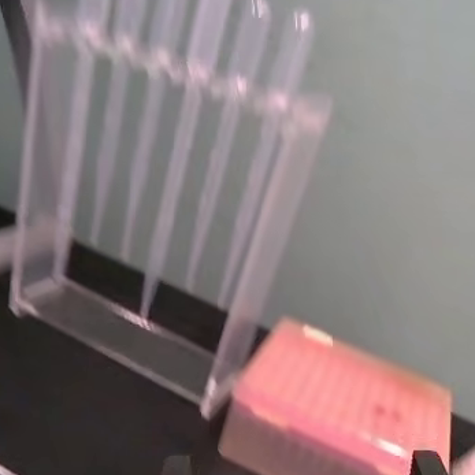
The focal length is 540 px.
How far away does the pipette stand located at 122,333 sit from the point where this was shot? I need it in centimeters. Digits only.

36.9

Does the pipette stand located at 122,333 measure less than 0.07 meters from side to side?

no

